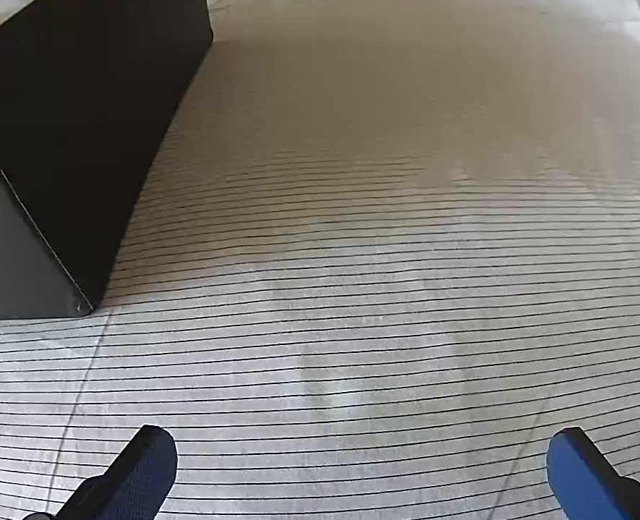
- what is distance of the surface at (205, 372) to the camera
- 15.2 cm
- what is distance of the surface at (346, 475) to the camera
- 12.6 cm
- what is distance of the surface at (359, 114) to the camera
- 25.0 cm
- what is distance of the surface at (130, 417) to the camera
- 14.2 cm
